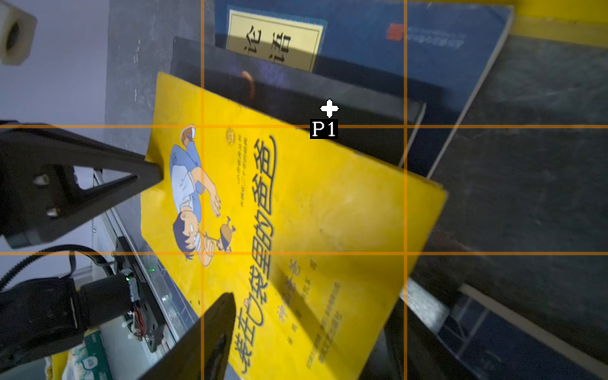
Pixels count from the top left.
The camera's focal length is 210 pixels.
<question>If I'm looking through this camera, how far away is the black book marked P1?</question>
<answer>9.9 cm</answer>
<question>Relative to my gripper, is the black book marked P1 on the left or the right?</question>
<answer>Right</answer>
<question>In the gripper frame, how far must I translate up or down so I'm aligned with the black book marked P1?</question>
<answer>Up 7.3 cm</answer>
